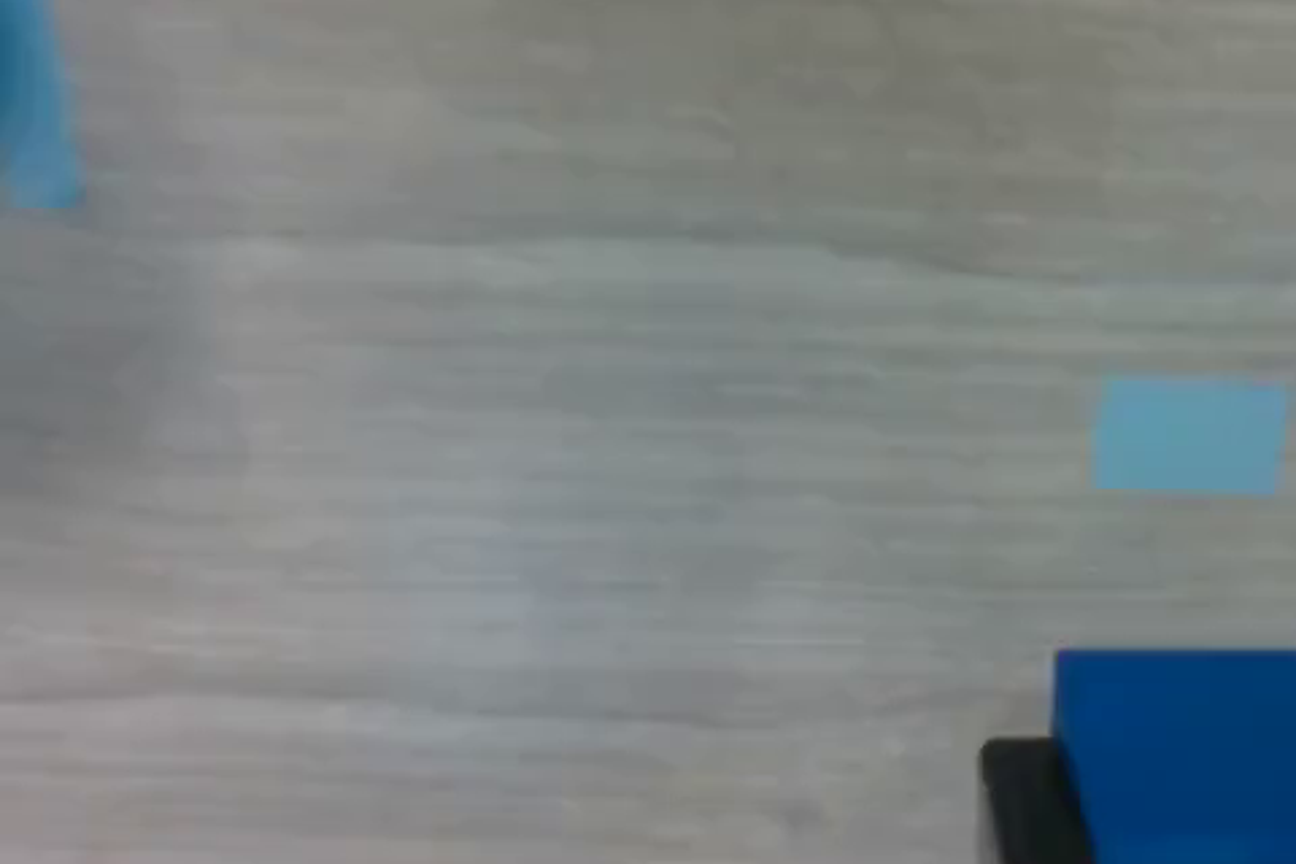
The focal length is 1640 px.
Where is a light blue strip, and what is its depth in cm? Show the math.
Pixel: (1202, 436)
Edge pixels: (1097, 430), (1283, 441)
Size in pixels = sqrt((1283 - 1097)^2 + (441 - 430)^2) = 186 px
Physical size: about 2.7 cm
Distance = focal length * physical size / size in pixels = 1640 * 2.7 / 186 = 23.8 cm
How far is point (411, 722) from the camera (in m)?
0.264
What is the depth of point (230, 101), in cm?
21.6
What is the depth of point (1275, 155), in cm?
22.2
